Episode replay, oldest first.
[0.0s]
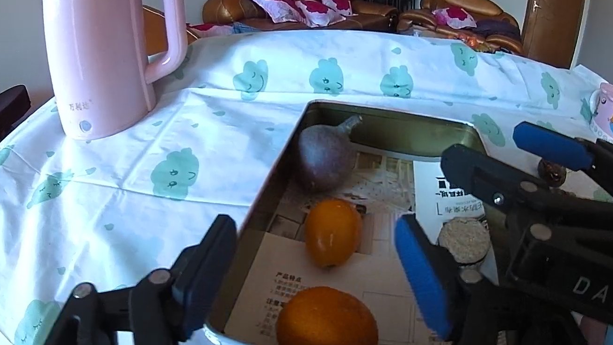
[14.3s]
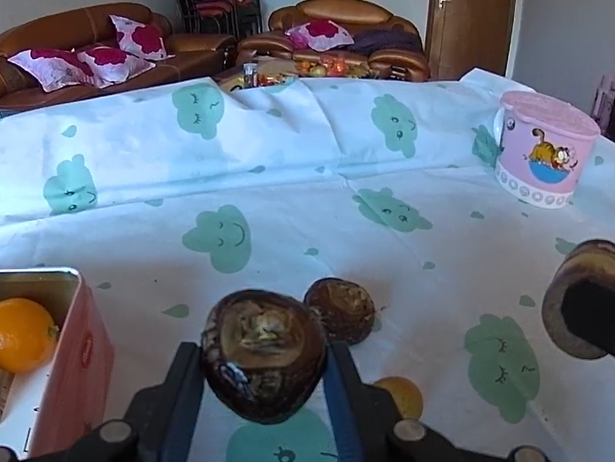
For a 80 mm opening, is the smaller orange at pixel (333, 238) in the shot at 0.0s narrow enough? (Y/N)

Y.

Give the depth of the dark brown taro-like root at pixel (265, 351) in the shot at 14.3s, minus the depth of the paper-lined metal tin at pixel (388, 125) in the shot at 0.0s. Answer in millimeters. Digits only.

-136

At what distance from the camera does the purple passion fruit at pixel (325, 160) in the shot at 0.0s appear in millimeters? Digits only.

199

